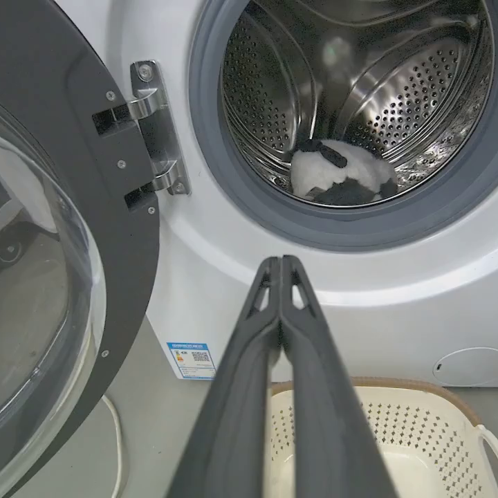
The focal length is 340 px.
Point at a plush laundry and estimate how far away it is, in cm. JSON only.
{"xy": [338, 176], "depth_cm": 52.6}
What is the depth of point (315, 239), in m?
0.43
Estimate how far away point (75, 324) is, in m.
0.28
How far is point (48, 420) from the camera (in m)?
0.23
